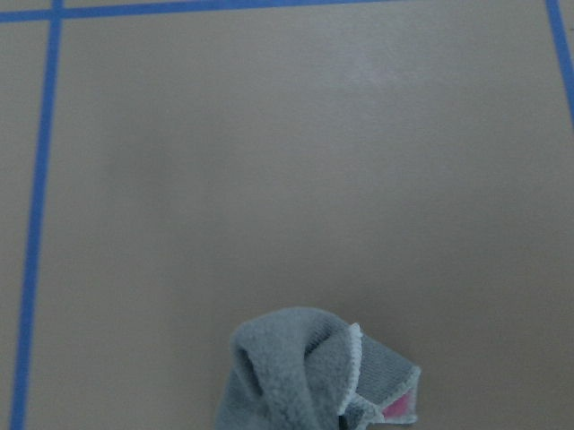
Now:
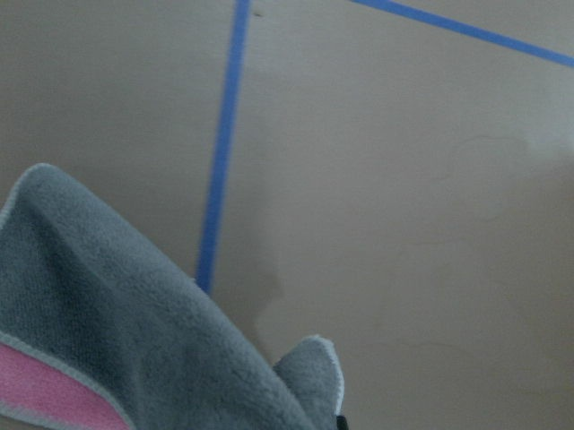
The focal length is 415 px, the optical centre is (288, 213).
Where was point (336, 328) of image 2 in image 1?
out of view
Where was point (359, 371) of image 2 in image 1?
out of view
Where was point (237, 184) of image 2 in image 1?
out of view
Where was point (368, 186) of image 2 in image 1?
out of view
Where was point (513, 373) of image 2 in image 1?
out of view
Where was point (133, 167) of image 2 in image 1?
[518, 189]
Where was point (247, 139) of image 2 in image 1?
out of view
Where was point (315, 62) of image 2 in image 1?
out of view
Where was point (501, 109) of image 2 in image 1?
out of view
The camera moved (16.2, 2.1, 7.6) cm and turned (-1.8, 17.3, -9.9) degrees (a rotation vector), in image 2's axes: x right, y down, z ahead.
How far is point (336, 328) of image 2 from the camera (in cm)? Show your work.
Match in image 1: out of view, so can't triangulate
Depth by eye ~ 27.0 cm
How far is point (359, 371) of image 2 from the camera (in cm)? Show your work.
Match in image 1: out of view, so can't triangulate
Depth by eye ~ 26.9 cm
